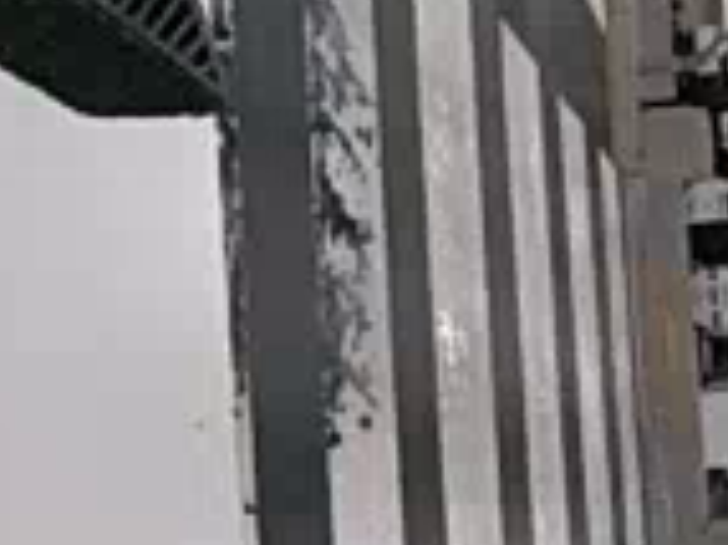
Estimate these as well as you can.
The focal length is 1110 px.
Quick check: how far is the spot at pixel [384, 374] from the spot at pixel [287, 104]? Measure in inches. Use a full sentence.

The straight-line distance between the spot at pixel [384, 374] and the spot at pixel [287, 104] is 28.2 inches.

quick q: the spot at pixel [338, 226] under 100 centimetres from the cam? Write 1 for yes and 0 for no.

0

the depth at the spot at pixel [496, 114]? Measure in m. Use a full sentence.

The distance between the lens and the spot at pixel [496, 114] is 4.060 metres.

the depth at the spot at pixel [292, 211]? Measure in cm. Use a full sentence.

The distance between the lens and the spot at pixel [292, 211] is 246.5 centimetres.

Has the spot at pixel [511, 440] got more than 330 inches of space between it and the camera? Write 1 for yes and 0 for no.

0

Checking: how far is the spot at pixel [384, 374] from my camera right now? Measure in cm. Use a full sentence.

From the lens, the spot at pixel [384, 374] is about 282.8 centimetres away.

